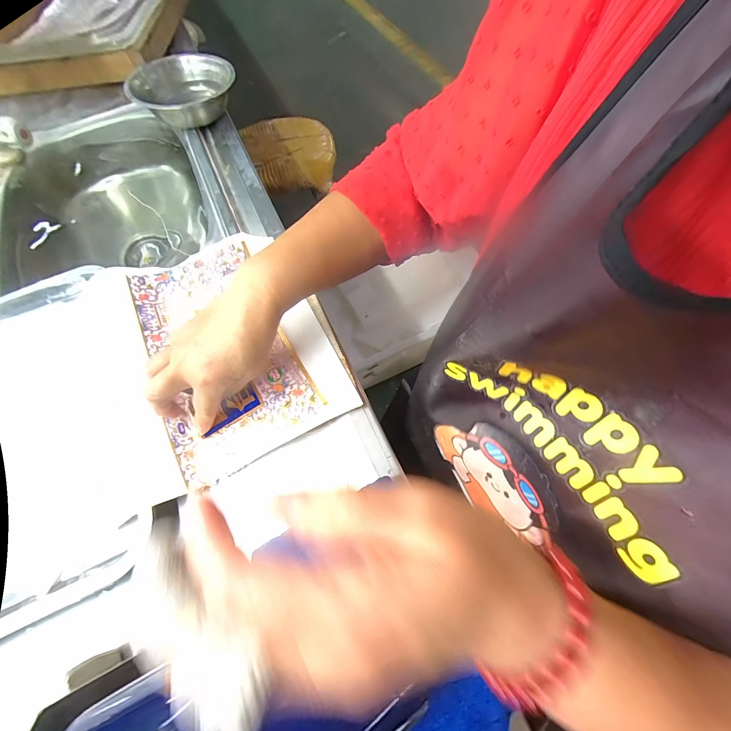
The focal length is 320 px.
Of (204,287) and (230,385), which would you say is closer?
(230,385)

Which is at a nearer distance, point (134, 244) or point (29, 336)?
point (29, 336)

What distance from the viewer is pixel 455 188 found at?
245 mm

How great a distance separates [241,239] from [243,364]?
228 millimetres

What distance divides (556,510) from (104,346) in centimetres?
51.3

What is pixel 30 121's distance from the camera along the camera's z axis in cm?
63.4

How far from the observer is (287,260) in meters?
0.267

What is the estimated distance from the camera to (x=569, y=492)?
18.2 centimetres

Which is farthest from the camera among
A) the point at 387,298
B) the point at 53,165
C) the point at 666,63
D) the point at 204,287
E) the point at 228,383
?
the point at 387,298

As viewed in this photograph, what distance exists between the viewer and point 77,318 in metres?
0.401

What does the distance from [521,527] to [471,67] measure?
313 mm

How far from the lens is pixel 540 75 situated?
0.560ft

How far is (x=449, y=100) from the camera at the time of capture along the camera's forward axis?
24.1 centimetres

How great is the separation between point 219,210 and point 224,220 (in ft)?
0.073

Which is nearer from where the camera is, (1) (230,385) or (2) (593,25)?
(2) (593,25)

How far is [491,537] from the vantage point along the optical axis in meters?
0.116

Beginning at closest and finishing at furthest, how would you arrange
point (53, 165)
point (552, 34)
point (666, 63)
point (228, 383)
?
point (666, 63) → point (552, 34) → point (228, 383) → point (53, 165)

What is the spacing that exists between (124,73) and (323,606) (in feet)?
3.330

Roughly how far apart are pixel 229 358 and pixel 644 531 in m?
0.278

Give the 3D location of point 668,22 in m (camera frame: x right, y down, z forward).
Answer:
(0.124, -0.140, 0.131)

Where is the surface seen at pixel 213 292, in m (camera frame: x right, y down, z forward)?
(-0.180, -0.086, 0.380)

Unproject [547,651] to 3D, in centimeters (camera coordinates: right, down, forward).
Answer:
(6.6, 10.4, 11.6)

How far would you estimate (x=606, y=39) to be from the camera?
0.145 metres
